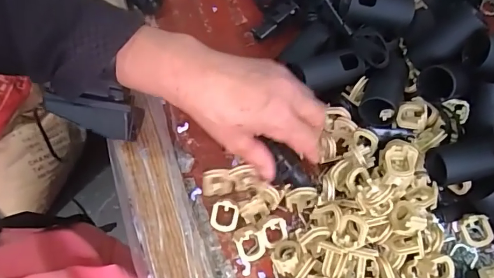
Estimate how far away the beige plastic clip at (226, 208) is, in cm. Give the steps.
Edge pixels: (224, 199), (224, 232)
Actual size ~ 2.6 cm
Size in pixels = 232 - 199 = 33 px
Focal length ~ 410 px
Depth = focal length * actual size / size in pixels = 410 * 2.6 / 33 = 32.3 cm
